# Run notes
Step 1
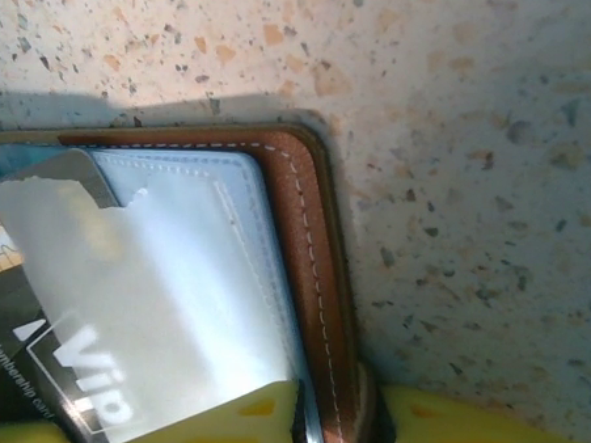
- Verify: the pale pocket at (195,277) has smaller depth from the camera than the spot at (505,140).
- no
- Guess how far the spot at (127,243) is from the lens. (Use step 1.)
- ~9.8 cm
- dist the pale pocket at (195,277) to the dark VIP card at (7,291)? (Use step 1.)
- ~4.4 cm
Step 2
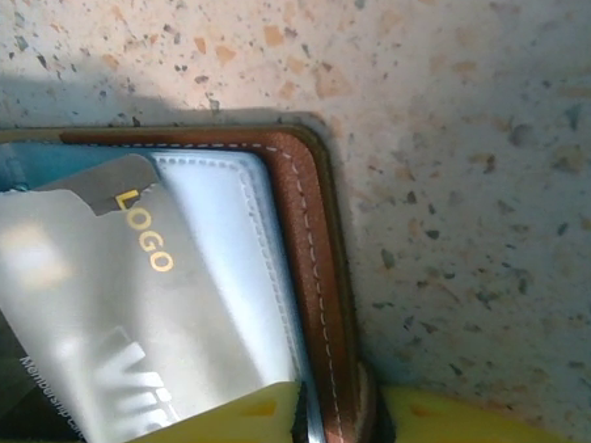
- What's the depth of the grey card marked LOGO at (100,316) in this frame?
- ~9.8 cm
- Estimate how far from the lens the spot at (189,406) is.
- ~10.4 cm
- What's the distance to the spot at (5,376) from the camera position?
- ~11.1 cm
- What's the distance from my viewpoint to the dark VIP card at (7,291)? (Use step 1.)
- ~10.8 cm
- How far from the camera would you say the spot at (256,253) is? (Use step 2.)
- ~8.2 cm
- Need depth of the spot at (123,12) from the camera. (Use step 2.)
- ~8.2 cm
